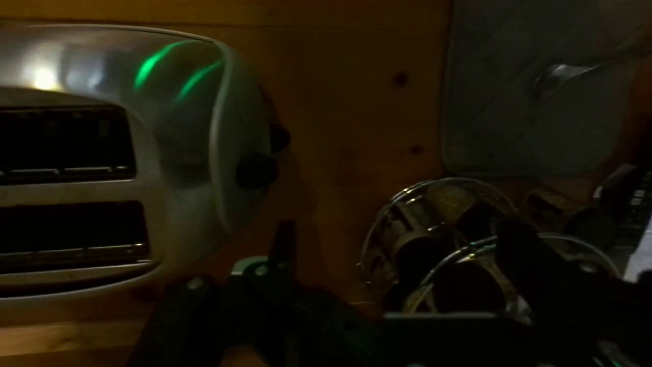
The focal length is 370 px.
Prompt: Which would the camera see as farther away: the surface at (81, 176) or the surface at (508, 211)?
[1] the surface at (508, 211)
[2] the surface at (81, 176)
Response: 1

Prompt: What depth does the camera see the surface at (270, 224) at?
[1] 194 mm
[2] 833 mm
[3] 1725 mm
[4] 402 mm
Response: 4

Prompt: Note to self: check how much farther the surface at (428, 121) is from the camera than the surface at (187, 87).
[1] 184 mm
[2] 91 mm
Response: 1

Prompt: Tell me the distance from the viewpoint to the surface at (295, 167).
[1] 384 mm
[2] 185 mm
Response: 1

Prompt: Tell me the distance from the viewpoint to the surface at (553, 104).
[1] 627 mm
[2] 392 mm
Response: 2

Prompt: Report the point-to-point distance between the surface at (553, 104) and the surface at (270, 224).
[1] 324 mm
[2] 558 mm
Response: 1

